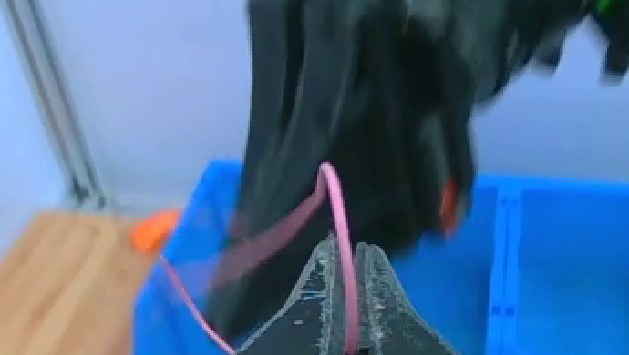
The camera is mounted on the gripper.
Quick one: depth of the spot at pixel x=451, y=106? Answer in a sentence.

It's 263 mm away.

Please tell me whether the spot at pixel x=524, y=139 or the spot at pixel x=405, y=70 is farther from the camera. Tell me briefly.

Looks like the spot at pixel x=524, y=139.

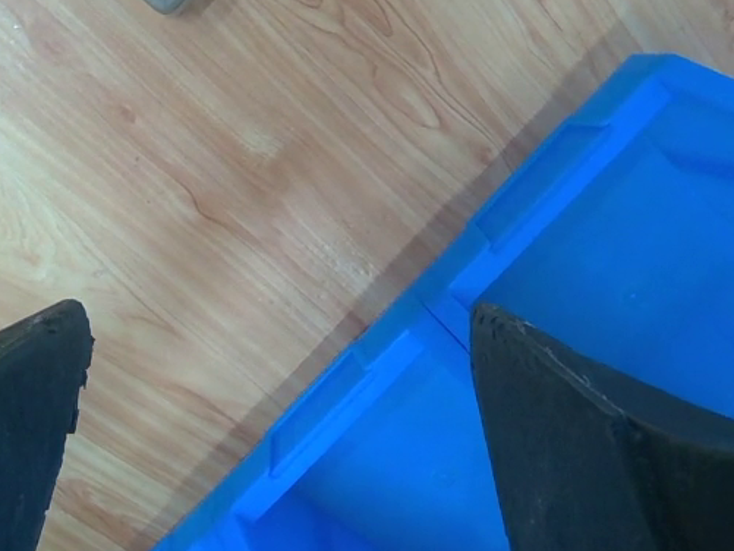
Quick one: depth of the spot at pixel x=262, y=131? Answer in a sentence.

It's 307 mm away.

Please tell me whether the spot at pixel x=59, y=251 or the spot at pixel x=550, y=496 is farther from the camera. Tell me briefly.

Looks like the spot at pixel x=59, y=251.

